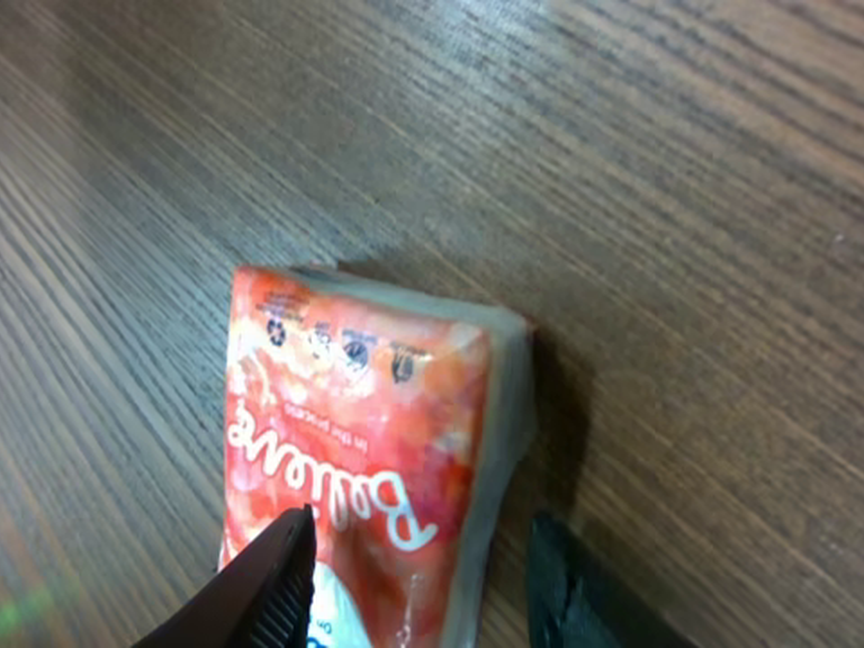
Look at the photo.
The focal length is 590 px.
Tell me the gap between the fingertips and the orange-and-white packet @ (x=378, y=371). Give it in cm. 3.0
